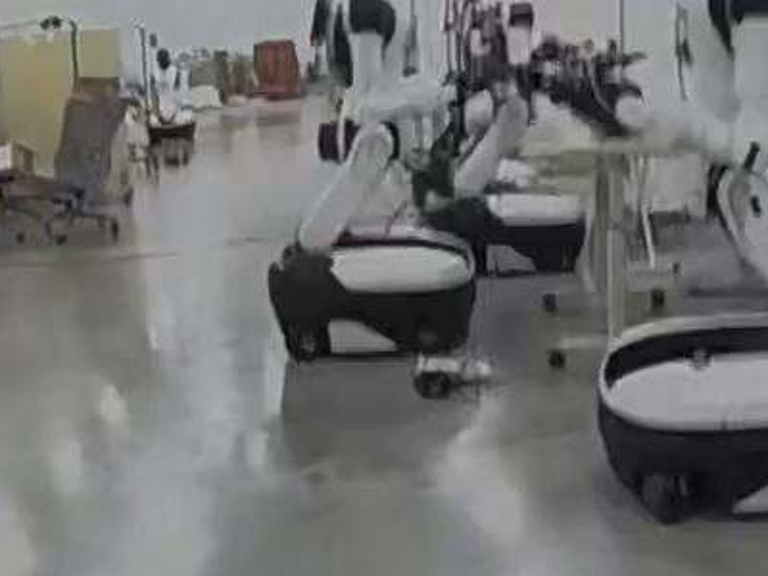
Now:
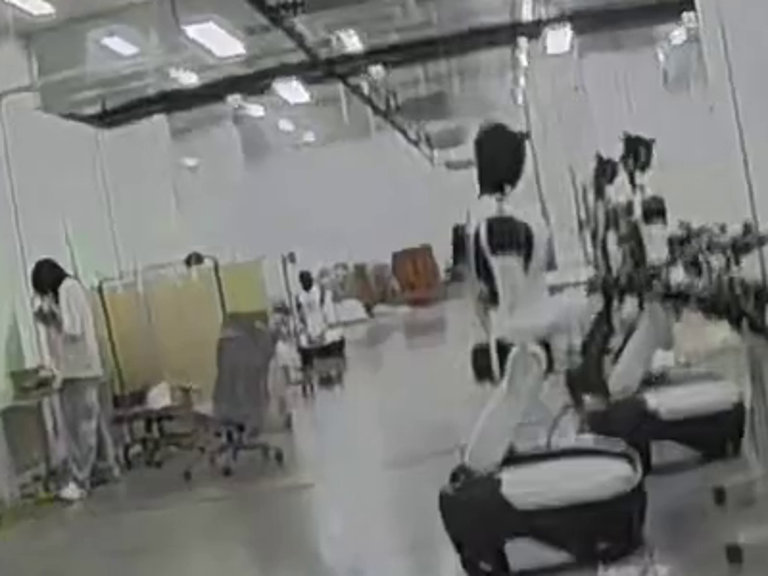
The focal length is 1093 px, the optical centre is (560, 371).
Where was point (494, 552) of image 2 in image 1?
[317, 331]
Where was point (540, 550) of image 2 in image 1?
[364, 333]
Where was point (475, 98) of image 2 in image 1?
out of view
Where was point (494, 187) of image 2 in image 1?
out of view
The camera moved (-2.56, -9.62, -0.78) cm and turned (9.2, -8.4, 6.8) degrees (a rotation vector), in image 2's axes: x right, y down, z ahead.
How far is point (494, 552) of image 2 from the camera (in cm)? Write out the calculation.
In image 1: (317, 331)
Lens distortion: small
Without the rotation = (317, 331) rotated by (-9.2, 8.4, -6.8) degrees = (487, 525)
Parallax in y = 525 - 552 = -27 px
Pixels from centre = 525 - 371 = 154 px
Depth = (focal length * move down - pixels from centre * move ahead) / parallax = (1093 * (-9.62) - 154 * (-0.78)) / (-27) = (-10514.66 - (-120.12)) / (-27) = -10394.54 / (-27) = 385.0 cm
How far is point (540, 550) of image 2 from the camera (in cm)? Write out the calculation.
In image 1: (364, 333)
Lens distortion: small
Without the rotation = (364, 333) rotated by (-9.2, 8.4, -6.8) degrees = (533, 522)
Parallax in y = 522 - 550 = -28 px
Pixels from centre = 522 - 371 = 151 px
Depth = (focal length * move down - pixels from centre * move ahead) / parallax = (1093 * (-9.62) - 151 * (-0.78)) / (-28) = (-10514.66 - (-117.78)) / (-28) = -10396.88 / (-28) = 371.3 cm
